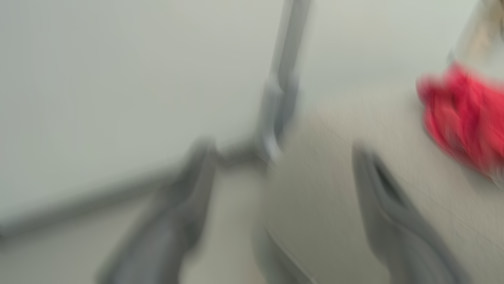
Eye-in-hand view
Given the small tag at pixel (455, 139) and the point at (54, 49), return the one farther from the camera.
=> point at (54, 49)
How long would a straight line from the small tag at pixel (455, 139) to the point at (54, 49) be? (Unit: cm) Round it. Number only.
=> 53
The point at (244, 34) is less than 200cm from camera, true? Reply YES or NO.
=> YES
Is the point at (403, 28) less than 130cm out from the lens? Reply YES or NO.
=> YES
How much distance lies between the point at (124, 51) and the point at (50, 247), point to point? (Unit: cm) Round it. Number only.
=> 36
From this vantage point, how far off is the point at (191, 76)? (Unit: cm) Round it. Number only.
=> 62
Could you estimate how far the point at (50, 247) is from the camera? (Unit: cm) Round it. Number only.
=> 60
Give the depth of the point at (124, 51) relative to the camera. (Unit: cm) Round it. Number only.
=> 52
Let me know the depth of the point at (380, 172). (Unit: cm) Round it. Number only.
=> 9
